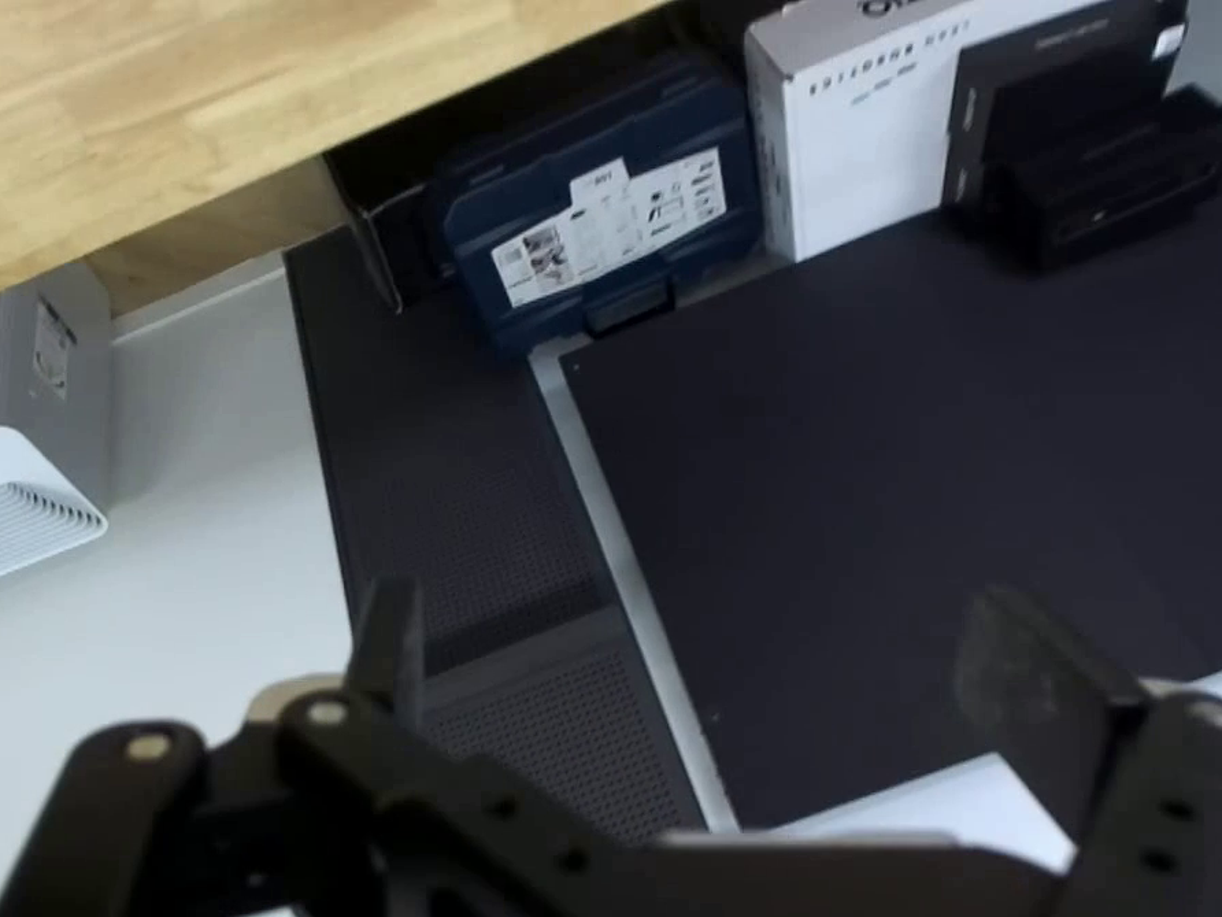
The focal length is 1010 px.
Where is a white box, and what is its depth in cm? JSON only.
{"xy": [852, 59], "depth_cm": 104.5}
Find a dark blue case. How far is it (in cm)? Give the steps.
Pixel: (670, 114)
Endpoints: (459, 277), (751, 140)
Size in the image = √((751 - 459)² + (277 - 140)²) = 323 px
Actual size ≈ 38.0 cm
Distance from the camera = focal length × actual size / size in the image = 1010 × 38.0 / 323 = 118.8 cm
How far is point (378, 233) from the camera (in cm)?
123.5
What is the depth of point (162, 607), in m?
1.335
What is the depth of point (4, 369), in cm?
124.9
